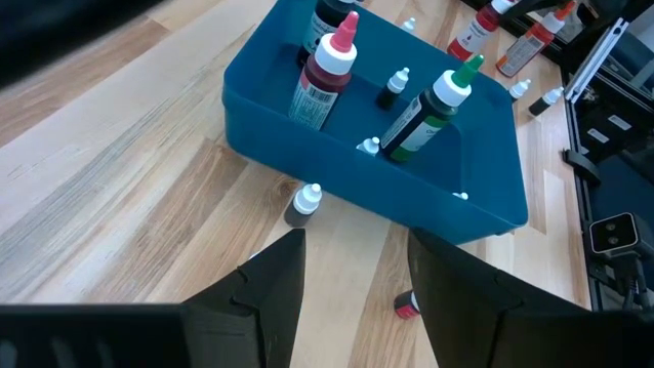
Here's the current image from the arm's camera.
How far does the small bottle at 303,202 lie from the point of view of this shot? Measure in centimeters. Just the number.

23.7

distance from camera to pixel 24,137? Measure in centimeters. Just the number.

22.0

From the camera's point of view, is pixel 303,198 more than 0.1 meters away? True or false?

true

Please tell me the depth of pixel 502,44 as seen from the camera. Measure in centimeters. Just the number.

59.4

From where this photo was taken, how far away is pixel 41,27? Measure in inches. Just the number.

10.5

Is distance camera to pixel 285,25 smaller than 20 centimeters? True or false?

false

